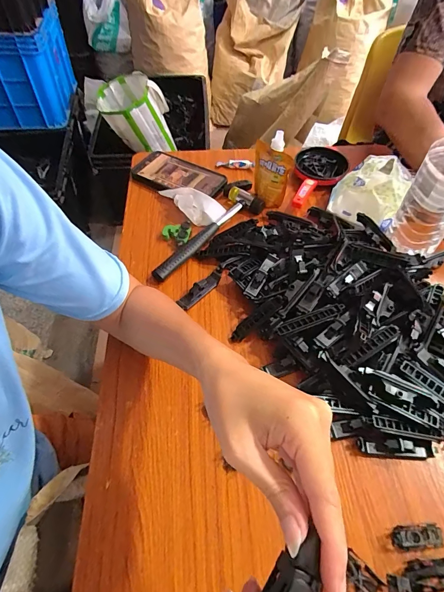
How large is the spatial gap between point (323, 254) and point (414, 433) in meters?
0.240

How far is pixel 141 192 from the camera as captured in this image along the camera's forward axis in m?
0.600

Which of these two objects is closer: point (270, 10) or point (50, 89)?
point (50, 89)

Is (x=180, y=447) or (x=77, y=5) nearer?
(x=180, y=447)

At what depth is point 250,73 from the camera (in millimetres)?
1715

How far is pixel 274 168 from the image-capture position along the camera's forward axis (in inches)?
20.89

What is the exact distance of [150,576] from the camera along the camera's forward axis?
29.8 cm

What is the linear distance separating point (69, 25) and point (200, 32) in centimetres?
59.7

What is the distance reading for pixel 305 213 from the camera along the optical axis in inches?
22.63

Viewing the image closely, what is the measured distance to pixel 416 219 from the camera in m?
0.472

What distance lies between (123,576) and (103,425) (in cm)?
13.4

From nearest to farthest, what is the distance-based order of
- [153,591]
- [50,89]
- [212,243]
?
1. [153,591]
2. [212,243]
3. [50,89]

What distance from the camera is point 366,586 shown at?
0.296 meters

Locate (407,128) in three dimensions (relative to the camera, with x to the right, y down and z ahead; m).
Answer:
(0.313, -0.282, 0.581)

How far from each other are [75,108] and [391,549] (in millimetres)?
1870

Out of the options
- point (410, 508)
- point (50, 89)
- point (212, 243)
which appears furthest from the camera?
point (50, 89)

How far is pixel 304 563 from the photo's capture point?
6.38 inches

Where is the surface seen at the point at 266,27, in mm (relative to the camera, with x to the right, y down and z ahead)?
(216, -1316, 1686)

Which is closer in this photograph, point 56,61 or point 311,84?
point 311,84

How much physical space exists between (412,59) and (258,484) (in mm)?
691

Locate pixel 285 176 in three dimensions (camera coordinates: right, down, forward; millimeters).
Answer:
(97, -183, 527)

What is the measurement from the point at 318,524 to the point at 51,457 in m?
0.430

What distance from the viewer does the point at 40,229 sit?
10.92 inches
